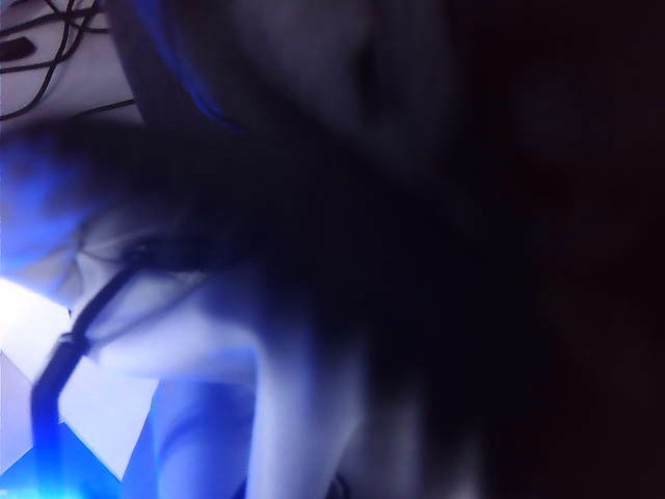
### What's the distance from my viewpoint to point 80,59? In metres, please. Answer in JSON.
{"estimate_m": 0.472}

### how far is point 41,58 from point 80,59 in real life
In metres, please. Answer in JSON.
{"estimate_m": 0.039}

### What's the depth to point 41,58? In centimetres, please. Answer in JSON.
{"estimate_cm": 46.9}

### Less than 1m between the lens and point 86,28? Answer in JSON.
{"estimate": true}

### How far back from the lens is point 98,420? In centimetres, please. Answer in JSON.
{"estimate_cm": 37.1}

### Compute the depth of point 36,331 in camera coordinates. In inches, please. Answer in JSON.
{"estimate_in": 15.0}

